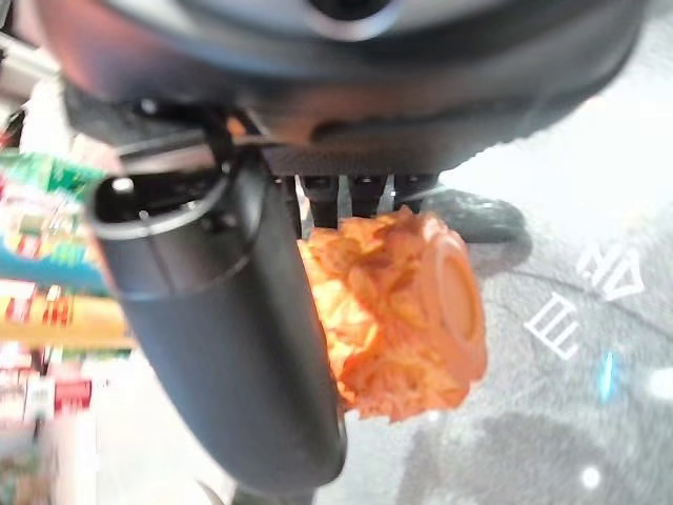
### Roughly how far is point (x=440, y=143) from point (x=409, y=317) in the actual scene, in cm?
5.1 centimeters

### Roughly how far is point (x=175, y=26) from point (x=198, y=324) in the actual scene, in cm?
4.5 centimeters

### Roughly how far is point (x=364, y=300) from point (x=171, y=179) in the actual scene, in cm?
6.8 centimeters

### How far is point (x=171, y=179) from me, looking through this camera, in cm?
5.3 centimeters

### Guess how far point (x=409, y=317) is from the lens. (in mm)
96 millimeters

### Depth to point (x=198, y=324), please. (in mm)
56 millimeters

